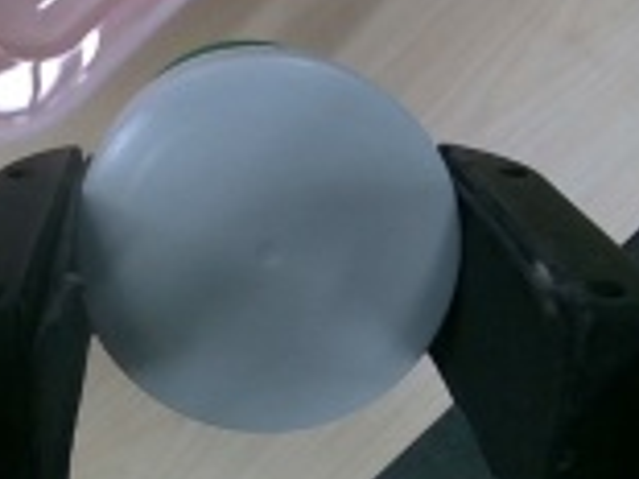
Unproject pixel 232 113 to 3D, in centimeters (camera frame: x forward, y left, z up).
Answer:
(8.9, 0.9, 1.3)

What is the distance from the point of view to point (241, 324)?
0.309ft

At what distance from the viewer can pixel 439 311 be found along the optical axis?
0.098 meters

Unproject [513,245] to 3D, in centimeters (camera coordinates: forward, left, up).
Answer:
(8.7, -1.7, 0.0)

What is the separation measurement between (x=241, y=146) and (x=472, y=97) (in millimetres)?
229

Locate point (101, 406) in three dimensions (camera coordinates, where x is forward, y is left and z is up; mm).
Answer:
(304, 75, -57)

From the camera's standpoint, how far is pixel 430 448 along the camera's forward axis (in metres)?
0.439

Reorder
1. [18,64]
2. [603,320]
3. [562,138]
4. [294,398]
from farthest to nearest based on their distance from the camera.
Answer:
[562,138]
[18,64]
[294,398]
[603,320]

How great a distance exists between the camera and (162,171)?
8.9 cm

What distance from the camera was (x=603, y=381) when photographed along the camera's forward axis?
0.258ft

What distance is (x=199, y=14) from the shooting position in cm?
27.5

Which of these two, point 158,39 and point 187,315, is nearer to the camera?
point 187,315

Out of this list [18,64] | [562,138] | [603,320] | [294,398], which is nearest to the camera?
[603,320]

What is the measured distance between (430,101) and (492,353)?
8.75 inches

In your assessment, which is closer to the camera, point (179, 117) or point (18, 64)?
point (179, 117)

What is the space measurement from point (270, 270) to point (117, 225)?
16mm

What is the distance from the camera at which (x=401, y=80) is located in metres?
0.300

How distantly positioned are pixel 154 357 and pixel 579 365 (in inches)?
1.63

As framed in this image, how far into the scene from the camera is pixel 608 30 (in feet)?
1.031

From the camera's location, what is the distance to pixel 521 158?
31.9 cm

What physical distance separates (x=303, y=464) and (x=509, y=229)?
0.840 ft

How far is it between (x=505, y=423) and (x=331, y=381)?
0.018 m
